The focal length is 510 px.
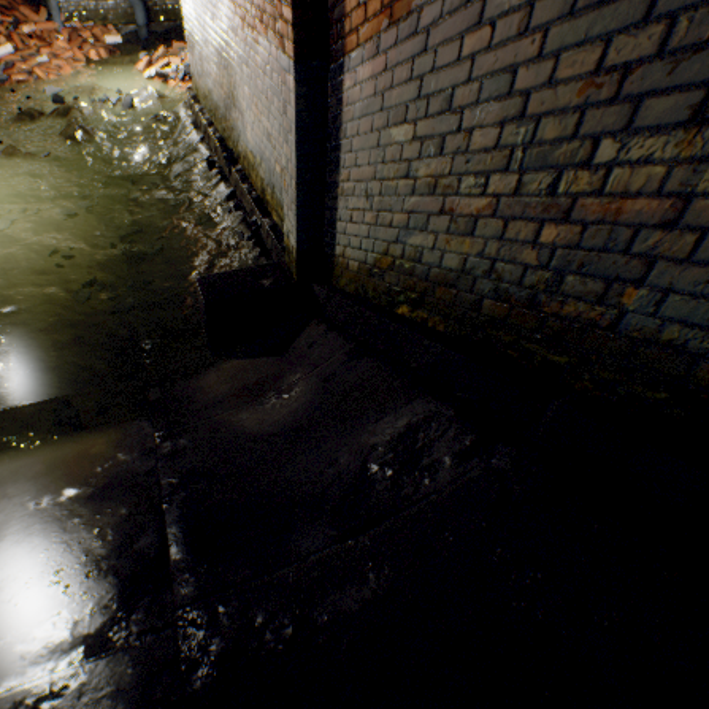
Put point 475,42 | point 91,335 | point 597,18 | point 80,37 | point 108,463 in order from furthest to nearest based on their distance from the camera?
point 80,37 > point 91,335 > point 108,463 > point 475,42 > point 597,18

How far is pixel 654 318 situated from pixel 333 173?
7.42 feet

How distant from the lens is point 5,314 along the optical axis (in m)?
4.59

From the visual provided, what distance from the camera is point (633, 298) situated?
1.55 m

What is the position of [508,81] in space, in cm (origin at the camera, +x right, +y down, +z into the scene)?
(51, -92, 173)

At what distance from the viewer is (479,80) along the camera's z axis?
184 cm

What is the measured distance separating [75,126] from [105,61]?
3439 millimetres

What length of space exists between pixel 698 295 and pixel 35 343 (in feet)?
15.8

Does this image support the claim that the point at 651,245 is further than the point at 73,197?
No

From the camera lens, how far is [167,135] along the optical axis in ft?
23.1

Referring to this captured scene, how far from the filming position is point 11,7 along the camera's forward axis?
824cm

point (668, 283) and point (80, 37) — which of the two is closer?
point (668, 283)

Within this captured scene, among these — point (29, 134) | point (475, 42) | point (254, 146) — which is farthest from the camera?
point (29, 134)

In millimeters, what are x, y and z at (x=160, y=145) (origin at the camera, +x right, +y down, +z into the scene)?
(-2825, -3053, 6946)

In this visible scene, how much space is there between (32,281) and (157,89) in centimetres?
504

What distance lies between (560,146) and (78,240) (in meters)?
5.56

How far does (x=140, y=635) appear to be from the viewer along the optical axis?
179cm

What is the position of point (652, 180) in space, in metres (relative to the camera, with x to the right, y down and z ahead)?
(0.77, -0.46, 1.40)

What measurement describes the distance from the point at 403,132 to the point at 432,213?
42cm

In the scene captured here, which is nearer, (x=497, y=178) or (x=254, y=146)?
(x=497, y=178)

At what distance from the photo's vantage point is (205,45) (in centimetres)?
578

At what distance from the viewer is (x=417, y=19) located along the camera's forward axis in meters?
2.05

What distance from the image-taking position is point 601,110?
4.80ft
